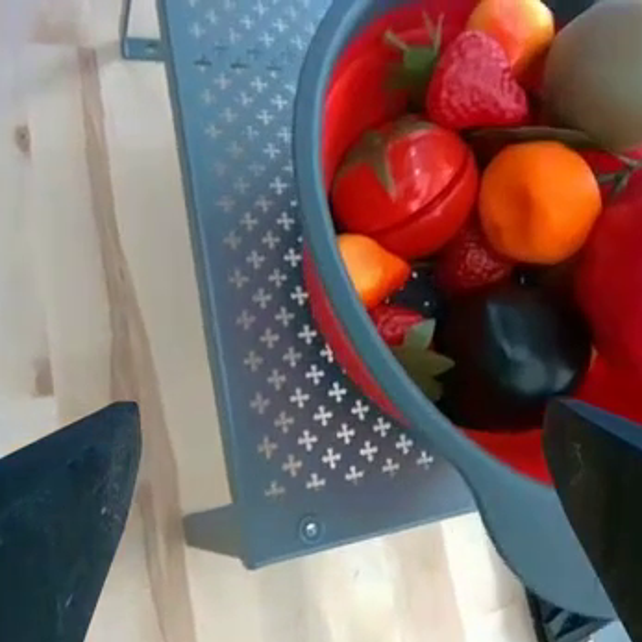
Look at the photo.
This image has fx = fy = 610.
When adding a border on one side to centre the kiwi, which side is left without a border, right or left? Left
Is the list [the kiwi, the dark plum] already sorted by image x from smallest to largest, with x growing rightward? No
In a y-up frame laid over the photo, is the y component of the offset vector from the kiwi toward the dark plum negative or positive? Negative
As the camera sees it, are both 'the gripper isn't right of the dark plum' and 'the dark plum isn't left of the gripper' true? Yes
